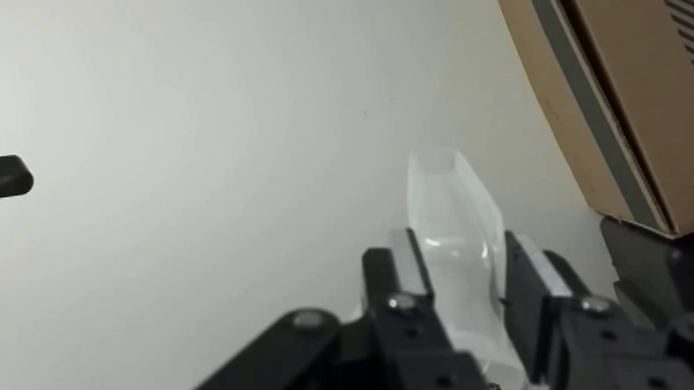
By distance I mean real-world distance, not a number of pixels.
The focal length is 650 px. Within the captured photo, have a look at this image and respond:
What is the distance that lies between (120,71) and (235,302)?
1.570 ft

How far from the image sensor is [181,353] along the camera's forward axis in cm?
124.7

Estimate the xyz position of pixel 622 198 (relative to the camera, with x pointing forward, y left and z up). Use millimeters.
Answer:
(693, -293, -4)

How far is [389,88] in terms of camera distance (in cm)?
111.1

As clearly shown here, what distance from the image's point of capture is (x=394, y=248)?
159mm

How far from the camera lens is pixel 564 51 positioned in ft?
1.951

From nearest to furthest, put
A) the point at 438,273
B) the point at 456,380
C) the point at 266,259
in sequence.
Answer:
the point at 456,380 → the point at 438,273 → the point at 266,259

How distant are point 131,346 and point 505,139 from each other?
0.812 meters

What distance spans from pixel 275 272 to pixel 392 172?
0.286 m

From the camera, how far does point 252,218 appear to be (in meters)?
1.184

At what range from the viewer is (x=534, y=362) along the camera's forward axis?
138mm

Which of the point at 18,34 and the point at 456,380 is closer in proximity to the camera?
the point at 456,380

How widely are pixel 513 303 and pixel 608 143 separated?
1.671 feet

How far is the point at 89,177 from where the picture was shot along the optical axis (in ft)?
4.011

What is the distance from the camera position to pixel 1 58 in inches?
47.87

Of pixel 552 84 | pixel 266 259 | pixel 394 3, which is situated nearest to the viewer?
pixel 552 84

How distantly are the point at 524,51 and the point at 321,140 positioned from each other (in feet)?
1.276

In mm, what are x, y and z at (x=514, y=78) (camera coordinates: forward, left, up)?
(1078, -278, 193)

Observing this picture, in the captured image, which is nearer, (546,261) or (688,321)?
(688,321)

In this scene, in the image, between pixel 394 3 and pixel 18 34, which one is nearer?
pixel 394 3

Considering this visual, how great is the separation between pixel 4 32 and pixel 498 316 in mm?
1293

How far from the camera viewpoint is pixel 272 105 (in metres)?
1.147

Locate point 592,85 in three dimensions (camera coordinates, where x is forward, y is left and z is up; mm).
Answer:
(547, -206, 92)
